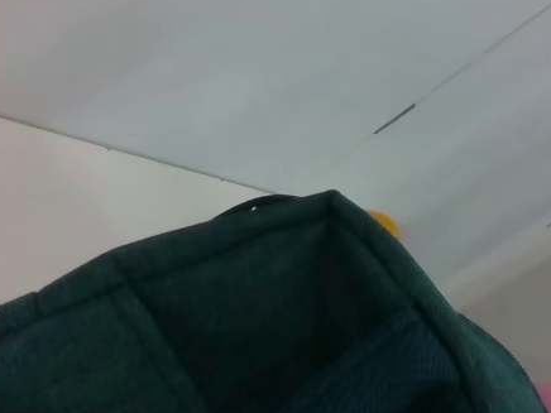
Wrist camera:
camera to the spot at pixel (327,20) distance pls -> 47.5 cm
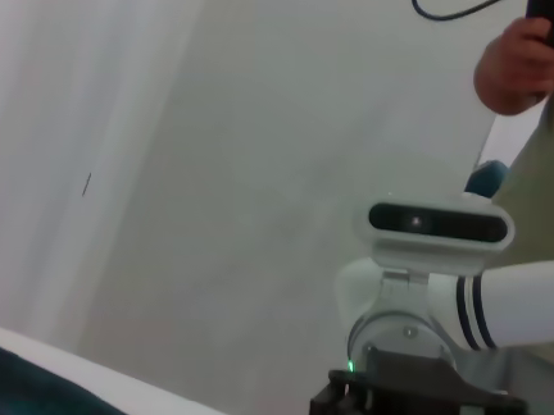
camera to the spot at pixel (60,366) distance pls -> 81.2 cm
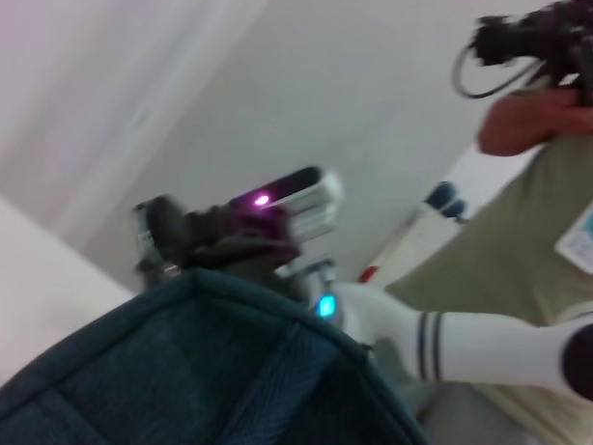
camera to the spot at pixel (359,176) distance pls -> 157.7 cm
